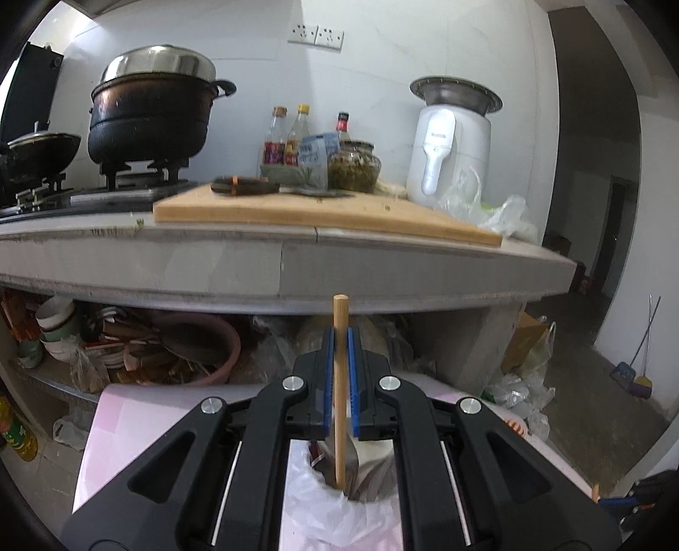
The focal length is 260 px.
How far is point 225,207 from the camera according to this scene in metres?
0.221

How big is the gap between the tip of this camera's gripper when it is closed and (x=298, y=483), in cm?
12.7

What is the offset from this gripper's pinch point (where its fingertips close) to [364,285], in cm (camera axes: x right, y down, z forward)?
(2.4, -1.8, 14.3)

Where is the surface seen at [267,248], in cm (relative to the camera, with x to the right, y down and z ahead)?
(-6.9, -2.0, 23.5)

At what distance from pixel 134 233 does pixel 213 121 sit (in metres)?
0.609

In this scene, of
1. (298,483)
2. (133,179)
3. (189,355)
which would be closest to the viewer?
(298,483)

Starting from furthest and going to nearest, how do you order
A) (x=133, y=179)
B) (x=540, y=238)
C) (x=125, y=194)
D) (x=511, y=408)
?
(x=540, y=238)
(x=511, y=408)
(x=133, y=179)
(x=125, y=194)

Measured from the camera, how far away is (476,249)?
300 millimetres

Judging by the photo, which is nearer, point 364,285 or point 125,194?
point 364,285

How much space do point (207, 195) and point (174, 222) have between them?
7.9cm

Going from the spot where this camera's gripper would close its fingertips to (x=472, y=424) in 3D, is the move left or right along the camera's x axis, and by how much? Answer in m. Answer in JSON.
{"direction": "right", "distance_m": 0.039}

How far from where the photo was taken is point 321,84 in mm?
652

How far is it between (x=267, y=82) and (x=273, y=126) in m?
0.161

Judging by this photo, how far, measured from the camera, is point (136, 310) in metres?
0.510

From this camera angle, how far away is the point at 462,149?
0.561 m

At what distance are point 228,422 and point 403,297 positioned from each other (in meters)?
0.251

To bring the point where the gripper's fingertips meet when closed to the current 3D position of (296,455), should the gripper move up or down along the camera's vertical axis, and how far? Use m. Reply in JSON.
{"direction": "down", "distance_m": 0.110}

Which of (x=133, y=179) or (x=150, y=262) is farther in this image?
(x=133, y=179)

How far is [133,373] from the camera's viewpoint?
0.339 meters

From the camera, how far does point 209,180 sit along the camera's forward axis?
2.208 feet

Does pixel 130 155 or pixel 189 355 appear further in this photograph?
pixel 189 355

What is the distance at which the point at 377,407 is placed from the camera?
7.4 centimetres

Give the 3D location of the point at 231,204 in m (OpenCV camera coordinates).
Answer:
(-0.103, -0.061, 0.226)

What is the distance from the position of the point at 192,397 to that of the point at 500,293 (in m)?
0.514

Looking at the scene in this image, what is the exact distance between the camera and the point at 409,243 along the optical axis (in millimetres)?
271

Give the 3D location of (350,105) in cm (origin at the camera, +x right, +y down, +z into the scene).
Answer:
(2.9, -51.3, 69.8)

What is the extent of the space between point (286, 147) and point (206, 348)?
0.557 metres
